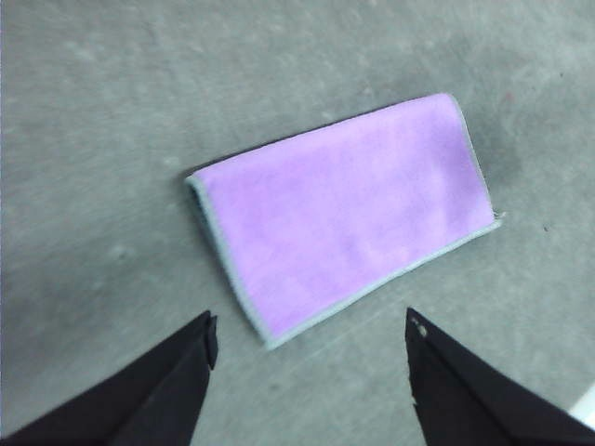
Next, the distance between the surface at x=297, y=162 and the surface at x=492, y=295.

Straight line: 197mm.

Is the surface at x=492, y=295 less than 600mm from the camera? Reply YES or NO.

YES.

What's farther from the viewpoint: the surface at x=510, y=423 or the surface at x=343, y=80?

It would be the surface at x=343, y=80.

Estimate the true distance between the surface at x=409, y=28 and the surface at x=343, y=80.

Close to 100mm.

the depth at the surface at x=195, y=84?

I'd estimate 304mm.

Range to the surface at x=297, y=162?

I'd say 300mm.

Does the surface at x=409, y=28 appear deeper in the image than the surface at x=12, y=229? Reply YES or NO.

YES.

